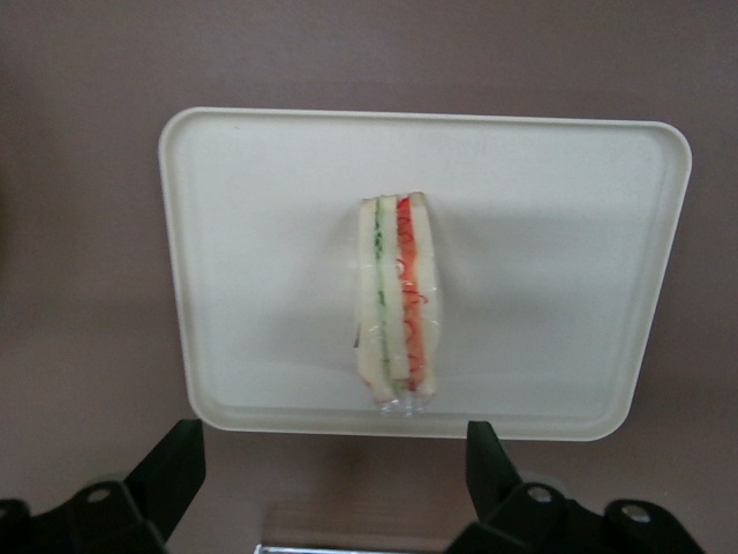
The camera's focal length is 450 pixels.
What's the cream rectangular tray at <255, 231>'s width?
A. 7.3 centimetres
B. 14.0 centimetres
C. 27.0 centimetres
C
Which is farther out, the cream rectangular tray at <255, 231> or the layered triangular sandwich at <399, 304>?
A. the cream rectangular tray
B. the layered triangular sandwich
A
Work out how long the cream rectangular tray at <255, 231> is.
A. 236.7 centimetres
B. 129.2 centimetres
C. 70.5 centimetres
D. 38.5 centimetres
D
